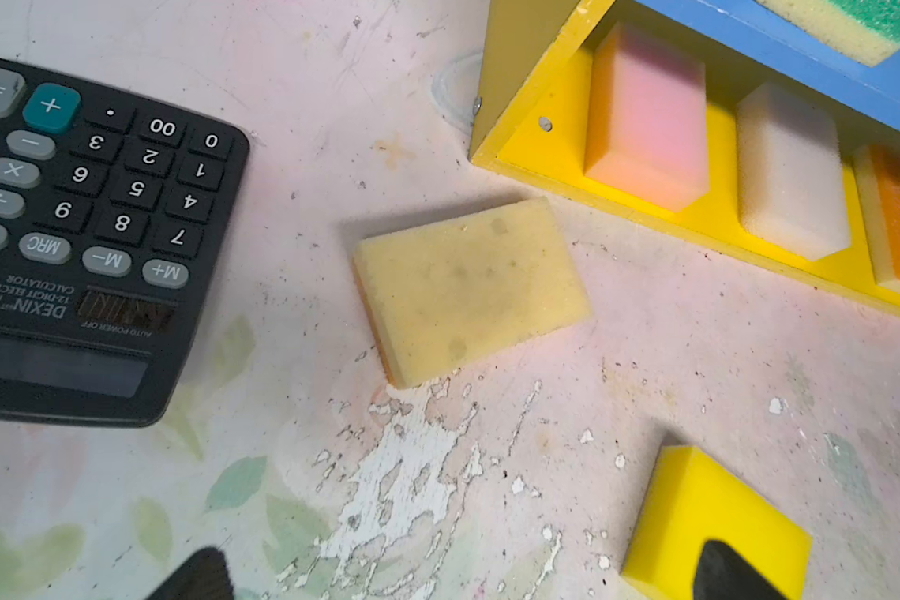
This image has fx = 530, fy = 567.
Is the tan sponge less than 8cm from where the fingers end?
no
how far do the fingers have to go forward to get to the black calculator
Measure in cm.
13.5cm
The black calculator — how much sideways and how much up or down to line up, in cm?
16.5cm left; 0.5cm up
